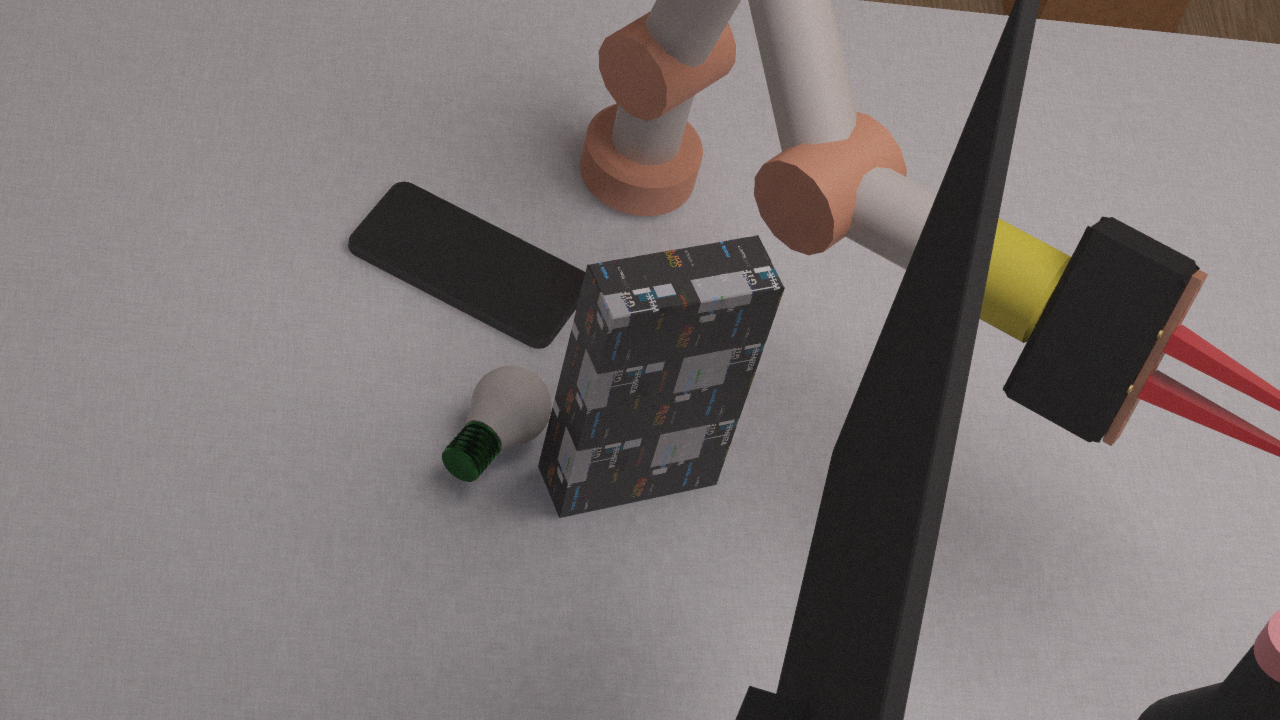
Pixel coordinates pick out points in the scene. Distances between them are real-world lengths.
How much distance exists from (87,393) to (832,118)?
459mm

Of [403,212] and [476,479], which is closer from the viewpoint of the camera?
[476,479]

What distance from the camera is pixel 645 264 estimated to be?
126.9cm

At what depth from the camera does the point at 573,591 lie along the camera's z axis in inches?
53.38

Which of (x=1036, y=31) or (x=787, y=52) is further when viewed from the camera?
(x=1036, y=31)

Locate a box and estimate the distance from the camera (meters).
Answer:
[657,373], 1.300 meters

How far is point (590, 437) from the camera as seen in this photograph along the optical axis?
132.7cm

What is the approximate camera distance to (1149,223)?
5.327ft

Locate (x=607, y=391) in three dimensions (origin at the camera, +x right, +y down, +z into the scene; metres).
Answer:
(-0.018, 0.017, 1.296)

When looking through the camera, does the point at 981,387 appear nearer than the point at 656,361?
No

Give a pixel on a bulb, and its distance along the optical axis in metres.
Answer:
[498, 420], 1.374 metres

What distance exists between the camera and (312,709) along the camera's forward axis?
4.198 feet

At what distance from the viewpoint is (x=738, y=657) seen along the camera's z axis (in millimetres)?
1348

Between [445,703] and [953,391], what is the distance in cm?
51.7

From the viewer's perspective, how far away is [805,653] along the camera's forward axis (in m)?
1.091

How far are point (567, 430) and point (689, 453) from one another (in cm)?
8.0

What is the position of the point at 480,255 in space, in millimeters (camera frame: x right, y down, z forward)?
(-100, -65, 1489)

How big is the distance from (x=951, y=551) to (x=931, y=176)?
12.13 inches

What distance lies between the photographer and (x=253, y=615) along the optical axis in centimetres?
130.9
